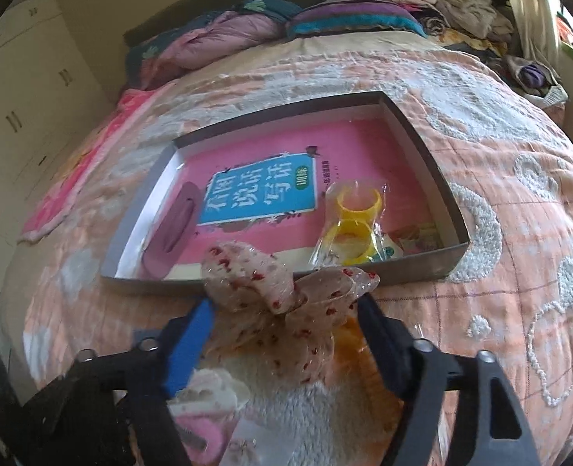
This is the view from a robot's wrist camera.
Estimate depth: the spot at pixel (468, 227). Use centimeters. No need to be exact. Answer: About 15cm.
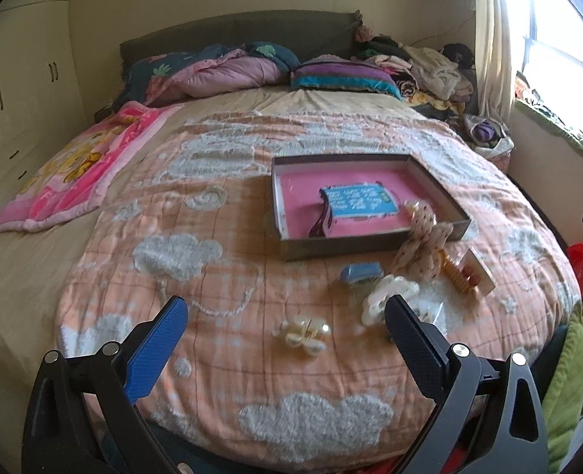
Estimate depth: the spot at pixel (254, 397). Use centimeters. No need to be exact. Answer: About 20cm.
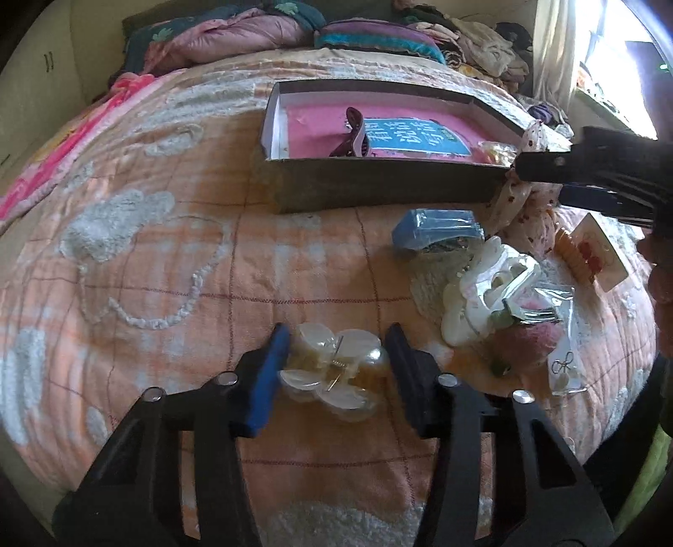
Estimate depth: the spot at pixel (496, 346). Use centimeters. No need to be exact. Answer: About 10cm.
